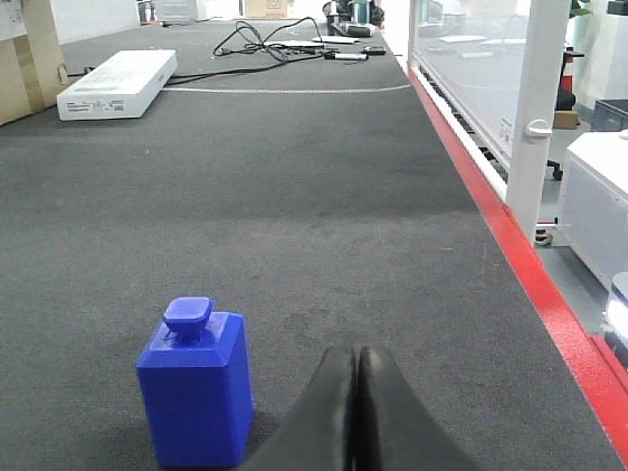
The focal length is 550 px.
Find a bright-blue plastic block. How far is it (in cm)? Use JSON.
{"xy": [192, 366], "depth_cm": 27.3}
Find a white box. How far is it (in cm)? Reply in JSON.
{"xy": [123, 86], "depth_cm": 106.7}
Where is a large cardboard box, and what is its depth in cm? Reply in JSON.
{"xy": [34, 72], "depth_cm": 105.7}
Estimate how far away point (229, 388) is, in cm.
28.3
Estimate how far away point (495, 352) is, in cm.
39.5
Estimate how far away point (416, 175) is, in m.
0.747
